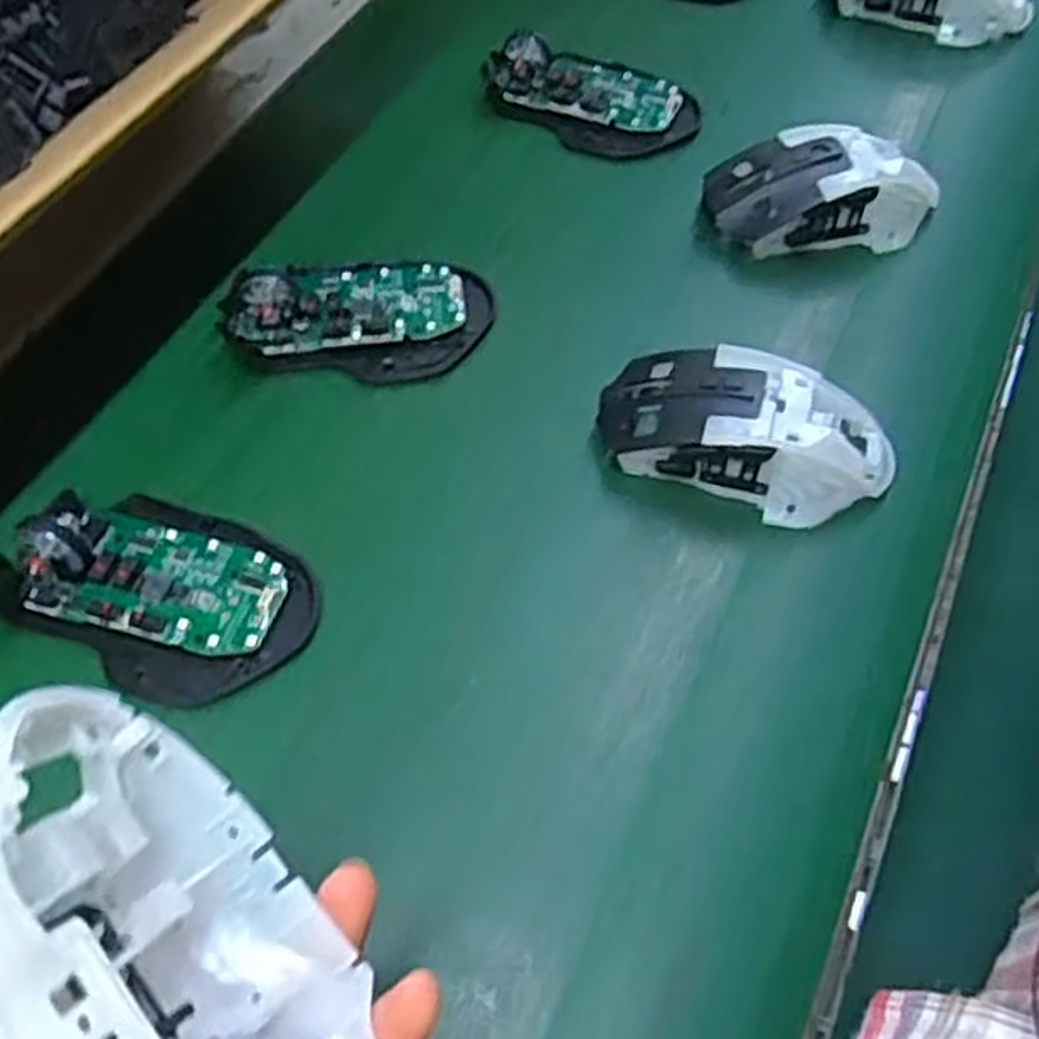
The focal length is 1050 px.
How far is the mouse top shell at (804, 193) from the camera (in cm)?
49.8
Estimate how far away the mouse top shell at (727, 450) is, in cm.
41.7
